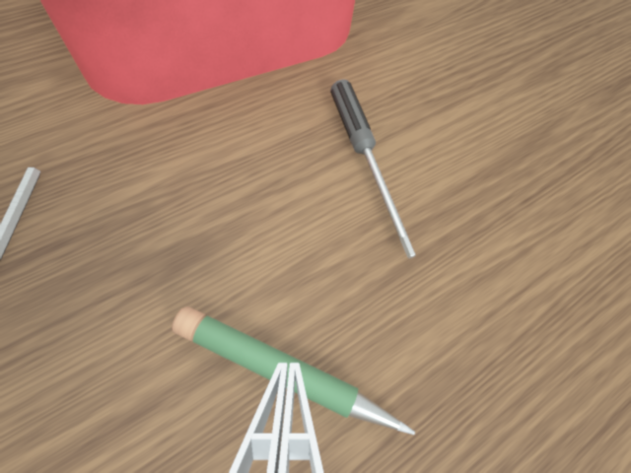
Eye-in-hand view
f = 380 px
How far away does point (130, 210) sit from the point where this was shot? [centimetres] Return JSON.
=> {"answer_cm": 18.1}
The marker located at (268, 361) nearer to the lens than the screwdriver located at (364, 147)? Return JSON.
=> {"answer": true}
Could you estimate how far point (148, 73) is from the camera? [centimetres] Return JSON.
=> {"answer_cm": 19.4}
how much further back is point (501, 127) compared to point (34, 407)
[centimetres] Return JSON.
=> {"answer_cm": 8.3}
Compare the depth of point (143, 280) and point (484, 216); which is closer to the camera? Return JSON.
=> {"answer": "point (143, 280)"}
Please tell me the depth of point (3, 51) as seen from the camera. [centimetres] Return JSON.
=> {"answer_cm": 21.9}
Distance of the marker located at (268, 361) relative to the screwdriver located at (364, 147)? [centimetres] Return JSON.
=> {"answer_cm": 11.7}
